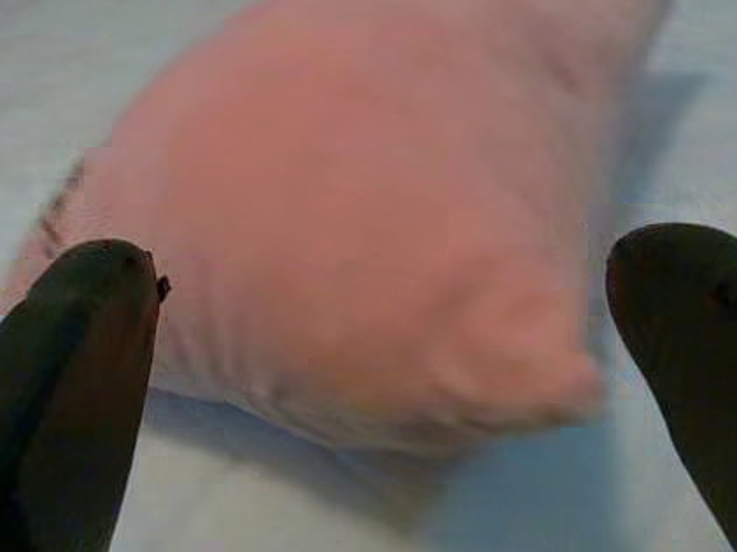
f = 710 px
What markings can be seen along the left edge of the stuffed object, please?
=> Short, dark stitch-like marks
Does point (596, 41) lie farther from the camera than point (293, 545)? (Y/N)
=> Y
What's the depth of point (407, 121) in this frame?
=> Around 24.2 cm
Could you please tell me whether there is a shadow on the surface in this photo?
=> Yes, there is a shadow on the surface.
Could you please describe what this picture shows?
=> A blurry, soft-looking pink stuffed object lies on a pale surface between two dark gripper fingers.
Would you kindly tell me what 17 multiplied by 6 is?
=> 17 multiplied by 6 is 102.
Which is farther out, the pillow at (372, 179) or point (111, 402)?
=> The pillow at (372, 179)
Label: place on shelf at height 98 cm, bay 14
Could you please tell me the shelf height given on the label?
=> The shelf height on the label is 98 cm.
